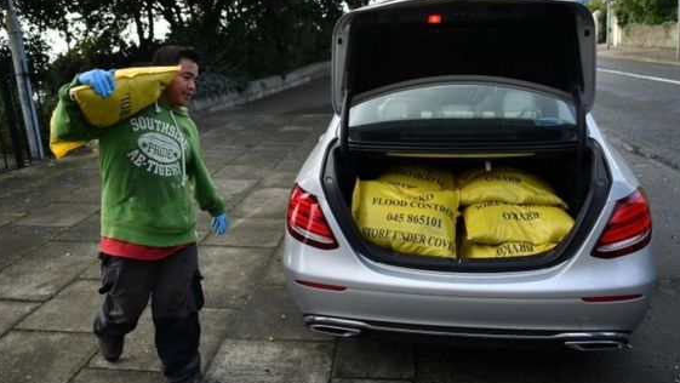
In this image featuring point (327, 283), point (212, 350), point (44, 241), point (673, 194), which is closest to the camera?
point (327, 283)

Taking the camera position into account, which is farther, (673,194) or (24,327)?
(673,194)

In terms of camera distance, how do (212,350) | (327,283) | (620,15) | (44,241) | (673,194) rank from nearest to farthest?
(327,283) → (212,350) → (44,241) → (673,194) → (620,15)

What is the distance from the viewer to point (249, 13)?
15749mm

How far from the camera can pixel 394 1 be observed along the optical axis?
10.3ft

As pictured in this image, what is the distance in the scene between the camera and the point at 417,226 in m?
3.09

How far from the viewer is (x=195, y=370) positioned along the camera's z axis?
2.89 m

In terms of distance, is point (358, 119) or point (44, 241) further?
point (44, 241)

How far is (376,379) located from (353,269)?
2.03 ft

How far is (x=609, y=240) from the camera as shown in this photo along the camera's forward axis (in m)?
2.66

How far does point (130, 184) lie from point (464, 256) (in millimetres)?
1636

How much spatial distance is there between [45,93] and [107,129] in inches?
352

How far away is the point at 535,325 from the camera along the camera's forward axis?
2648mm

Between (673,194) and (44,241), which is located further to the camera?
(673,194)

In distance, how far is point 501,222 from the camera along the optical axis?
314cm

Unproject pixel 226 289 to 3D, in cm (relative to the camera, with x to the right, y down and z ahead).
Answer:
(-73, 63, 411)

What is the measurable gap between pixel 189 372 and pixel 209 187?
862mm

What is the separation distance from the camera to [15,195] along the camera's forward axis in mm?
6645

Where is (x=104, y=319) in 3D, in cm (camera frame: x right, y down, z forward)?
(-109, 59, 297)

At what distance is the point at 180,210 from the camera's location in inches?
111

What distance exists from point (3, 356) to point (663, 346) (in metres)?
3.42

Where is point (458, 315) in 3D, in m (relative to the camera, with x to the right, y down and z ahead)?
(0.50, 0.52, 2.67)

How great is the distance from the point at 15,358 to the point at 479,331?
2355mm
